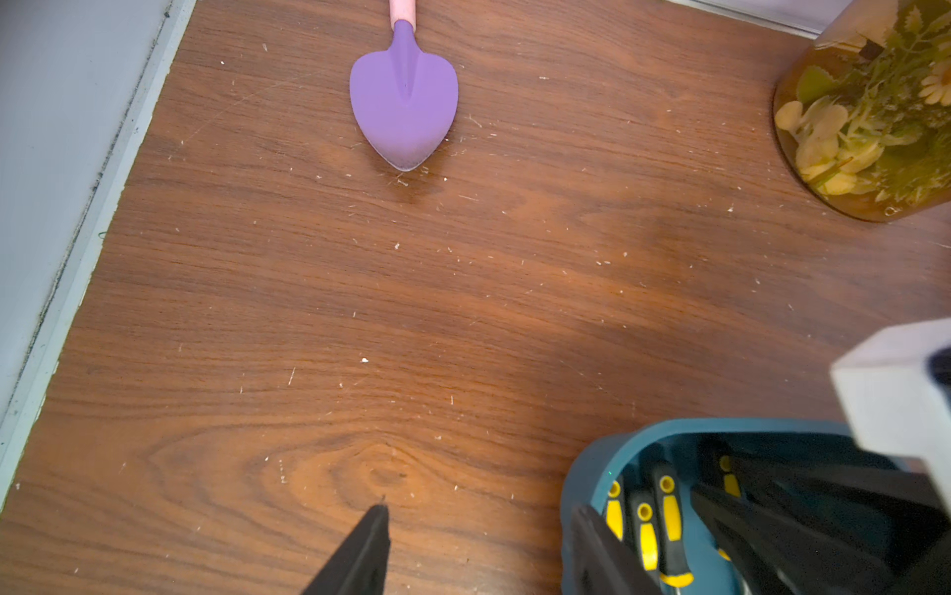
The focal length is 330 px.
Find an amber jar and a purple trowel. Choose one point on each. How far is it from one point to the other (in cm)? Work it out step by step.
Amber jar: pixel (863, 95), depth ≈ 21.5 cm
Purple trowel: pixel (404, 83), depth ≈ 23.1 cm
Offset across the image ≈ 29.8 cm
Depth offset = 23.1 - 21.5 = 1.6 cm
Distance = √(offset across the image² + depth offset²) = √(29.8² + 1.6²) = 29.8 cm
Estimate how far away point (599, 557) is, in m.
0.073
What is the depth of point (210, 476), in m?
0.180
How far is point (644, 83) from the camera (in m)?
0.265
